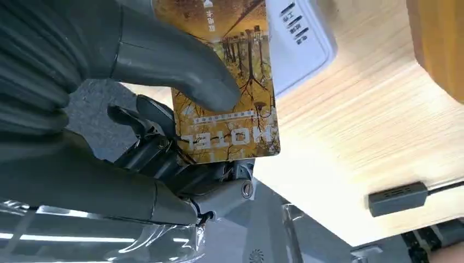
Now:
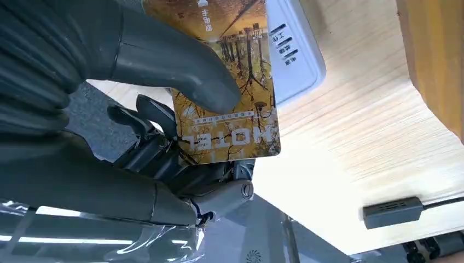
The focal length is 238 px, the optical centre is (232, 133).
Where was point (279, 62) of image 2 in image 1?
[288, 41]
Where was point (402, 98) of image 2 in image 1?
[408, 77]
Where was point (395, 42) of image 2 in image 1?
[401, 19]
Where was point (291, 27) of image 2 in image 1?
[300, 5]
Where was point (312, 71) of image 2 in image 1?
[323, 49]
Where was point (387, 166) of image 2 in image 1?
[392, 150]
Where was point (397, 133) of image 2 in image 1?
[402, 116]
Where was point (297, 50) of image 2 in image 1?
[307, 28]
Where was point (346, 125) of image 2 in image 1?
[352, 108]
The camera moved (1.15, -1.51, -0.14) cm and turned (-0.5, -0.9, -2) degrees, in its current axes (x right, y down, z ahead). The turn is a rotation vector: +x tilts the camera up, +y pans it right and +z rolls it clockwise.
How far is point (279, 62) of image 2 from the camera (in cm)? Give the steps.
Match in image 1: (288, 41)
Lens distortion: small
Corrected for the turn = (288, 41) rotated by (0.5, 0.9, 2) degrees = (295, 40)
Parallax in y = 40 - 62 = -22 px
Pixels from centre = 40 - 133 = -93 px
Depth = (focal length × move down - pixels from centre × move ahead) / parallax = (238 × (-1.51) - (-93) × (-0.14)) / (-22) = (-359.38 - 13.02) / (-22) = -372.4 / (-22) = 16.9 cm
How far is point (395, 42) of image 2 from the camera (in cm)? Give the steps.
Match in image 1: (401, 19)
Lens distortion: small
Corrected for the turn = (401, 19) rotated by (0.5, 0.9, 2) degrees = (411, 21)
Parallax in y = 21 - 42 = -21 px
Pixels from centre = 21 - 133 = -112 px
Depth = (focal length × move down - pixels from centre × move ahead) / parallax = (238 × (-1.51) - (-112) × (-0.14)) / (-21) = (-359.38 - 15.68) / (-21) = -375.06 / (-21) = 17.9 cm
